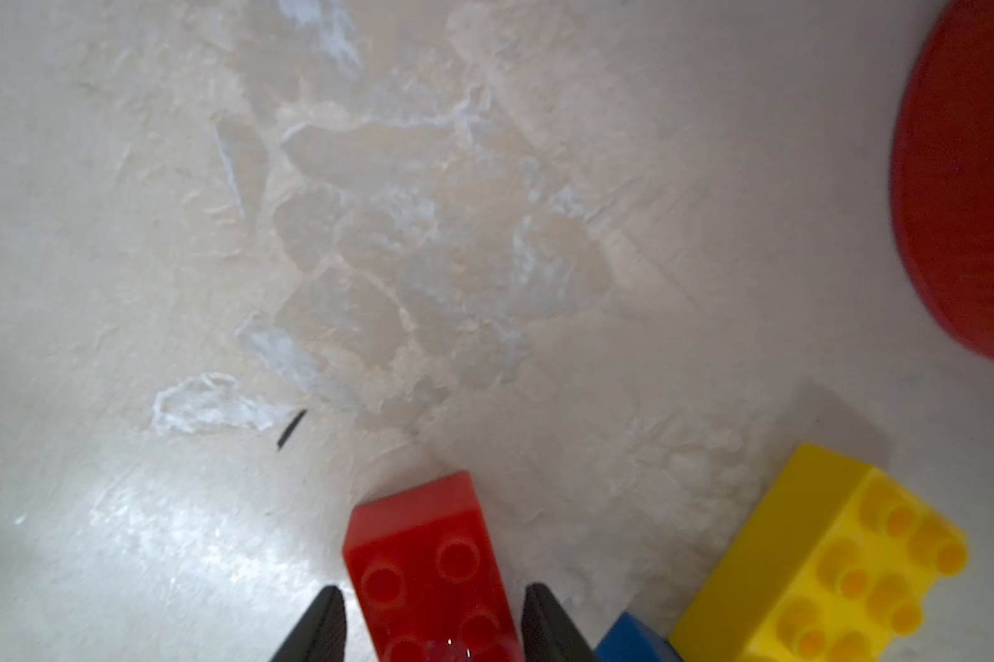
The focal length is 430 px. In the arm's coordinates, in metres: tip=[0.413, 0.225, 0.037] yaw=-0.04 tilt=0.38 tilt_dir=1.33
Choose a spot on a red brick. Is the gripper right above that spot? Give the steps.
Red brick: at (439, 622)
Where the gripper would land: (437, 616)
Error right in the picture ≈ 0.000 m
Error up in the picture ≈ 0.002 m
Picture right, in the arm's axes = (cos(yaw), sin(yaw)) = (cos(-0.04), sin(-0.04)) = (0.999, -0.040)
Picture up, in the arm's axes = (-sin(yaw), cos(yaw)) = (0.040, 0.999)
Move = error right * picture right + error up * picture up = 0.000 * (0.999, -0.040) + 0.002 * (0.040, 0.999) = (0.000, 0.002) m
Goal = tip + move = (0.413, 0.225) + (0.000, 0.002) = (0.413, 0.227) m
Length of the move = sqrt(0.000^2 + 0.002^2) = 0.002 m
Lined up (within 0.02 m)? 0.002 < 0.02, so yes
